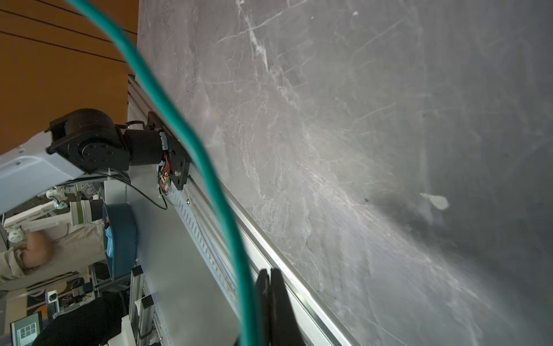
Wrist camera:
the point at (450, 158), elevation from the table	0.0 cm.
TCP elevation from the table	8.6 cm.
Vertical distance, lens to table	15.0 cm.
